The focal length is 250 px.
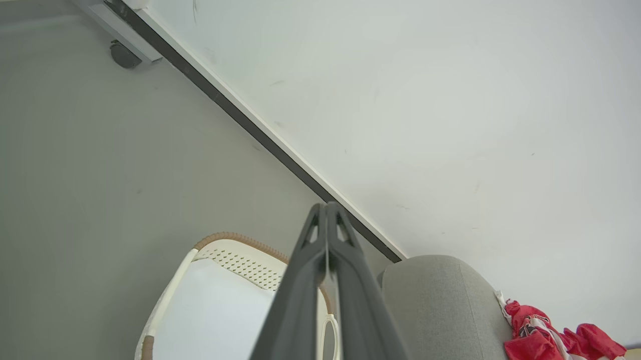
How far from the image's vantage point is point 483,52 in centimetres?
54.1

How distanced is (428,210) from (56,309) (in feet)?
3.007

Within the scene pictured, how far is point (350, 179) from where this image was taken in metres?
0.824

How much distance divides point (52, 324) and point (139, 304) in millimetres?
108

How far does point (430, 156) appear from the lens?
718mm

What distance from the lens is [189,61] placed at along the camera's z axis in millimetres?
659

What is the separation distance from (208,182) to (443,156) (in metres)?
0.650

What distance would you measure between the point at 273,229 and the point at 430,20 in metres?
0.625

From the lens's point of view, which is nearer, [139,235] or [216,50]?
[139,235]

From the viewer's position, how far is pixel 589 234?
0.774 meters

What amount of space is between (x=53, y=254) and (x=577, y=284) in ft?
5.163

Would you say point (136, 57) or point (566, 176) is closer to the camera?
point (136, 57)

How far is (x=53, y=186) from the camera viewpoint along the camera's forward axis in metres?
0.380

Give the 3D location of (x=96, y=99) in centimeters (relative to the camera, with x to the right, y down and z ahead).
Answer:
(-46.8, -19.4, 49.0)

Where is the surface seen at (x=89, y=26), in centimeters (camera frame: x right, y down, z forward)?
(-55.3, -39.6, 54.6)

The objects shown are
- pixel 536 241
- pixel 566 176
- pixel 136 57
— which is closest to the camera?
pixel 136 57

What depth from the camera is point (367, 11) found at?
536mm

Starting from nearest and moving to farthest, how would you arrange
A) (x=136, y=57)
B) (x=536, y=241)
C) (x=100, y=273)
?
1. (x=100, y=273)
2. (x=136, y=57)
3. (x=536, y=241)

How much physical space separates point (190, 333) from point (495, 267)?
1072 mm

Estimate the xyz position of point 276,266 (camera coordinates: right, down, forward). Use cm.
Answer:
(-8.3, 14.2, 46.2)

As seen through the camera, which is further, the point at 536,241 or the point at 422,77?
the point at 536,241

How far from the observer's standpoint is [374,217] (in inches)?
35.89

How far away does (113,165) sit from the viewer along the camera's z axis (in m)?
0.460
